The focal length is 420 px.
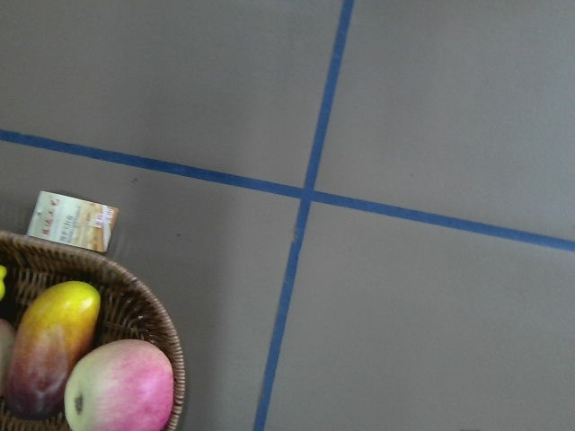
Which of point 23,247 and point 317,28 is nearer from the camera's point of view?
point 23,247

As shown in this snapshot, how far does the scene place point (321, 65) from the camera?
15.06 inches

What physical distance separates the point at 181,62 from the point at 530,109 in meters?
0.33

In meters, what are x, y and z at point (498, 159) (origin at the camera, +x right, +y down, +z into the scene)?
(0.196, -0.051, 0.389)

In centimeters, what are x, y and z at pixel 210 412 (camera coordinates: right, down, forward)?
(-7.4, 18.9, 39.5)

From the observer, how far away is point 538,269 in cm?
39.5

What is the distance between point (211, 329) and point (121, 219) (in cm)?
13.2

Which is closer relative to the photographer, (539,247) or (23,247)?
(23,247)

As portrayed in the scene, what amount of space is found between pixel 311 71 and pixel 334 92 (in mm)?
29

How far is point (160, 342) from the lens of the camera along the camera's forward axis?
360 millimetres

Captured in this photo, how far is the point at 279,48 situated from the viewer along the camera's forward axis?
38.1 cm

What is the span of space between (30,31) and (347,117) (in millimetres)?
299

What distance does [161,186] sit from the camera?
1.262 feet

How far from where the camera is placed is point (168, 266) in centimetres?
38.8

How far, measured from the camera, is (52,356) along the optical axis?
0.33 m

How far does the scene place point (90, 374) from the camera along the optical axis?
0.30 meters

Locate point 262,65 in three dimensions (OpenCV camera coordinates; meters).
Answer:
(-0.024, -0.137, 0.382)

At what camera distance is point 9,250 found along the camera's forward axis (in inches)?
13.89

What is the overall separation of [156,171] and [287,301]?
0.566 ft

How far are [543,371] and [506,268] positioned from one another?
0.352ft
